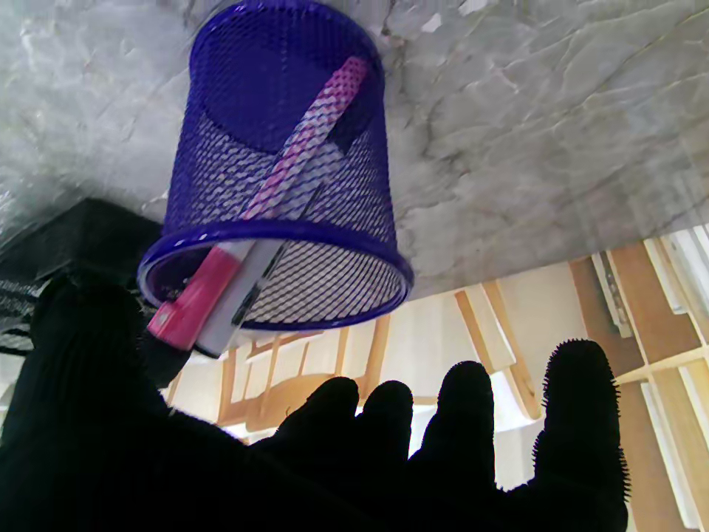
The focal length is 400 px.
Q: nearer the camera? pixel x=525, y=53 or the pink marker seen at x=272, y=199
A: I'd say the pink marker seen at x=272, y=199.
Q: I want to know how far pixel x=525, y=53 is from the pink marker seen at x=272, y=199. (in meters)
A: roughly 0.132 metres
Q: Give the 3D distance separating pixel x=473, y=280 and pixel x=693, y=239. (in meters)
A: 0.172 metres
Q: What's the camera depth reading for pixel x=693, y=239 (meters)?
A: The camera is 0.316 metres from pixel x=693, y=239.
